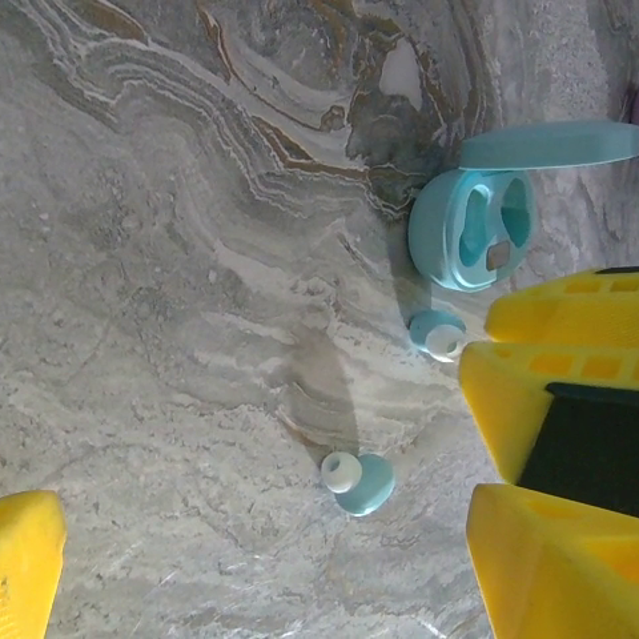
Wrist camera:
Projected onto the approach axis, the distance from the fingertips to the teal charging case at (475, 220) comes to 9.6 cm.
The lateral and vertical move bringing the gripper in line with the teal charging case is 6.8 cm right and 2.9 cm up.
